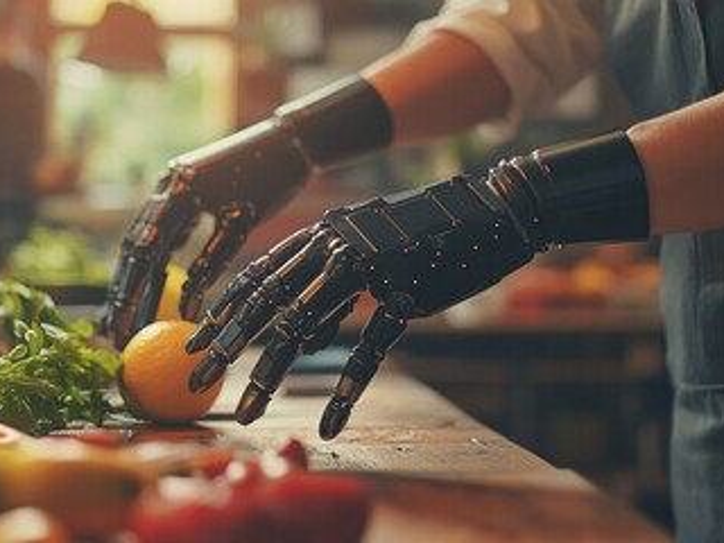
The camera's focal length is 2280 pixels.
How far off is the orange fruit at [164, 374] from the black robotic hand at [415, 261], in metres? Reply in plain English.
The distance of the black robotic hand at [415, 261] from the orange fruit at [164, 374] is about 0.199m.
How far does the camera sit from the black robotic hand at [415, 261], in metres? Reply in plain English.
Measured from the camera, the black robotic hand at [415, 261] is 1.389m away.
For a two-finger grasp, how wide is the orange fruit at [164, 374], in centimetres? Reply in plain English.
The orange fruit at [164, 374] measures 6.7cm across.
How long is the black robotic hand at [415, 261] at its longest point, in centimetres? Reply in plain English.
The overall length of the black robotic hand at [415, 261] works out to 30.3cm.
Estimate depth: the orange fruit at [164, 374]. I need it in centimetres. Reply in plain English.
From the viewpoint of this photo, the orange fruit at [164, 374] is 149.5cm away.
